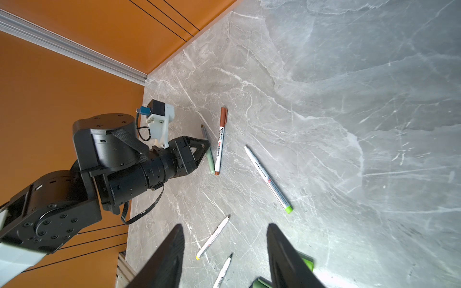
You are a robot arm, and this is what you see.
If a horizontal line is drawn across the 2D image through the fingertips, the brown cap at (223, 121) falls above it.
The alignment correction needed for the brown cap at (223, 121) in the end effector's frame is 7 millimeters left and 37 millimeters down.
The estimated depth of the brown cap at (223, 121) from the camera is 360 millimeters.
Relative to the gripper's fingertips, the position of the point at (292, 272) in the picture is lower.
